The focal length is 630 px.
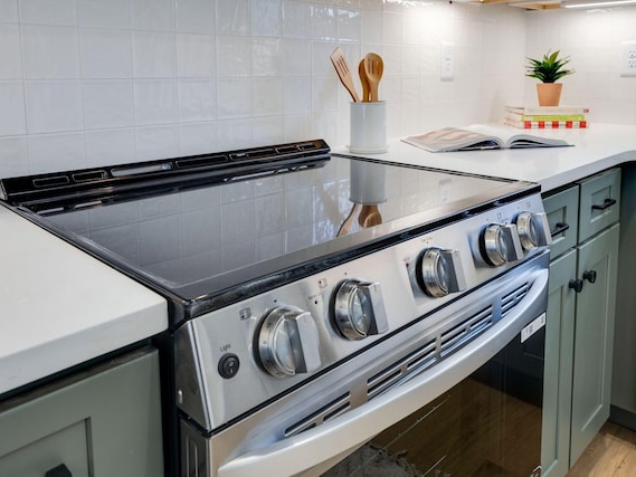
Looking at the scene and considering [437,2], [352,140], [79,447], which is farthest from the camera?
[437,2]

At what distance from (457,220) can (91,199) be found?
2.06ft

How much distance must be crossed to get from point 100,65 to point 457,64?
4.25 ft

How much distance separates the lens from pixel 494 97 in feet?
7.63

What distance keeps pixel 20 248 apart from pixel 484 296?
2.33 ft

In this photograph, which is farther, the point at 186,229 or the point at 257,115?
the point at 257,115

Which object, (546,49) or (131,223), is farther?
(546,49)

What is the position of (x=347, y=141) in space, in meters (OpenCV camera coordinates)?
(0.08, -0.27, 1.74)

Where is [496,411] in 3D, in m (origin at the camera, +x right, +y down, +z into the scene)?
(0.33, 0.32, 1.15)

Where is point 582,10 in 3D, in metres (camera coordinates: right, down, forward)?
(0.96, -0.83, 2.29)

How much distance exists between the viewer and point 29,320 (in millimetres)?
578

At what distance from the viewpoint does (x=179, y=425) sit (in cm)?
67

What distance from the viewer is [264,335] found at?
67 cm

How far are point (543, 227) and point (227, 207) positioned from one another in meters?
0.58

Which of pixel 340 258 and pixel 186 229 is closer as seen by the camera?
pixel 340 258

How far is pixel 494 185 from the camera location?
3.93 ft

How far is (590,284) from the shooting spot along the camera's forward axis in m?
1.61

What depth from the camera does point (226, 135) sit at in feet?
4.65

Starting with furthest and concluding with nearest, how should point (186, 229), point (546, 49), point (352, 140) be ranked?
point (546, 49) → point (352, 140) → point (186, 229)

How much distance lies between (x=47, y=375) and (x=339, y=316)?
0.33 meters

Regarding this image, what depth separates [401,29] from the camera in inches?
72.3

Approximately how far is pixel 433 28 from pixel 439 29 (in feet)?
0.12

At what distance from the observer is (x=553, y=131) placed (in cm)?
207
